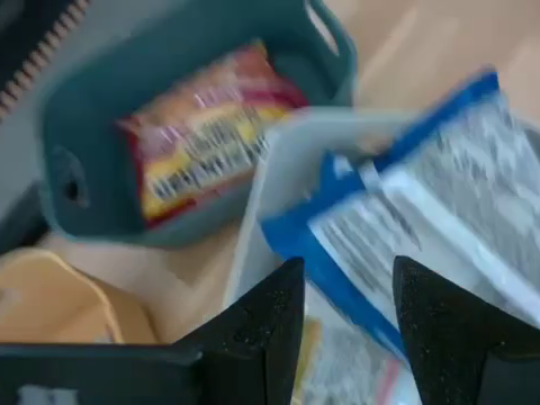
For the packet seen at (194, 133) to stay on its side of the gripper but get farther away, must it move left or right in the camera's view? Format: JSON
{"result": "left"}

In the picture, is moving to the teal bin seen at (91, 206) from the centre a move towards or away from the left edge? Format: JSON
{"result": "towards"}

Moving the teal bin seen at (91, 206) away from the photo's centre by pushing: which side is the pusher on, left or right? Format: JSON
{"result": "right"}

